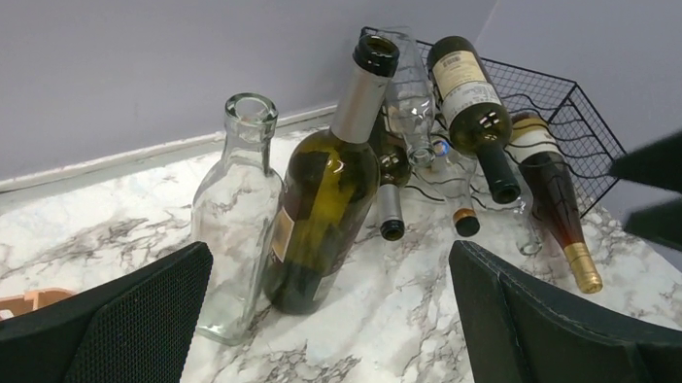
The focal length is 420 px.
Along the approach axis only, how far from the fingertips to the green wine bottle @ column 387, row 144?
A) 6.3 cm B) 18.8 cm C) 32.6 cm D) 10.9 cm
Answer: C
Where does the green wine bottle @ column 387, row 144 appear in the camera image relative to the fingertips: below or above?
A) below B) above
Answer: B
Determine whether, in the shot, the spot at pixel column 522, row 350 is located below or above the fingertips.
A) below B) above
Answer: A
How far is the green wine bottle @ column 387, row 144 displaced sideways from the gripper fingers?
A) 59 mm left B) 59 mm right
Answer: B
